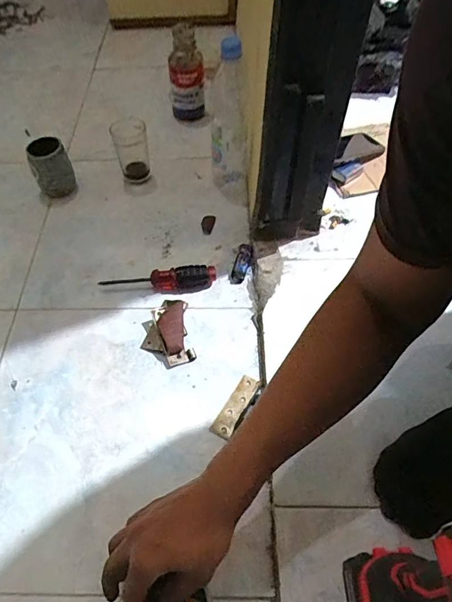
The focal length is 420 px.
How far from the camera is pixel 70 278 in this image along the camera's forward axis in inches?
28.13

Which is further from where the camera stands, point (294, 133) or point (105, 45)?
point (105, 45)

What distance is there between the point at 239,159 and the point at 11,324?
517 millimetres

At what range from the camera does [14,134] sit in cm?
98.9

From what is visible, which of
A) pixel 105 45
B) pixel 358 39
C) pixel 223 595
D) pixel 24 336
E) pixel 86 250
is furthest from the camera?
pixel 105 45

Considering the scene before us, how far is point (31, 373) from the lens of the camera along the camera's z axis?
1.957ft

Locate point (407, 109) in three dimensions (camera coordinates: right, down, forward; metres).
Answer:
(0.109, -0.114, 0.275)

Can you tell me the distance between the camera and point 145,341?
634 millimetres

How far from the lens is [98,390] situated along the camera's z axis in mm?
581

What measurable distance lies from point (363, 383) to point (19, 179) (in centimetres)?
82.9

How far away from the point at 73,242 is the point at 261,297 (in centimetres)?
36.2

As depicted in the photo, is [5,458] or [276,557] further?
[5,458]

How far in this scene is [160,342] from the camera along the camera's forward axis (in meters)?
0.616

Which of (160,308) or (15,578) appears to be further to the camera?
(160,308)

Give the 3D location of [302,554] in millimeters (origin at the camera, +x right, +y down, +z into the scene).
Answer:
(84, 281, 443)

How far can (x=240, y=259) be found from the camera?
0.735 meters

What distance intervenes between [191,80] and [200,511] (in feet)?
2.922

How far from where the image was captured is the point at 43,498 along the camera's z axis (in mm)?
487

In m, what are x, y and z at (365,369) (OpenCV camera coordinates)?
(0.132, 0.067, 0.402)

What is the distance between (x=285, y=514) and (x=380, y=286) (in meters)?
0.280

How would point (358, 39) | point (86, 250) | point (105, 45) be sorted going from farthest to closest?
point (105, 45) > point (86, 250) > point (358, 39)

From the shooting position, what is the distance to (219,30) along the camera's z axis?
1.308 meters

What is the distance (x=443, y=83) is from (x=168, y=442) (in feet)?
1.501
